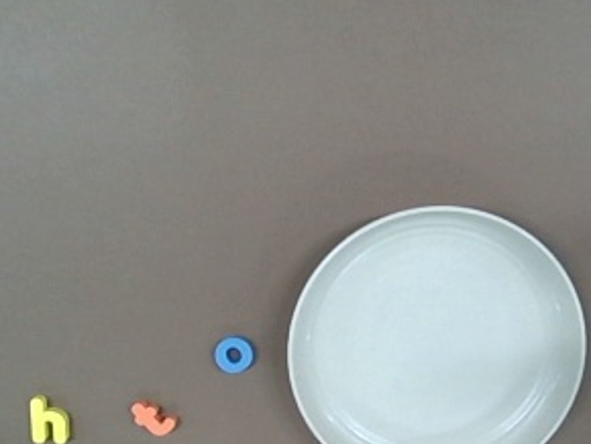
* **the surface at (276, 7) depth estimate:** 50.7 cm
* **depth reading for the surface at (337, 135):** 51.6 cm
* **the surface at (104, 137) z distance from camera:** 52.4 cm
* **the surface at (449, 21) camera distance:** 50.2 cm
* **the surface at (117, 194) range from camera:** 52.9 cm
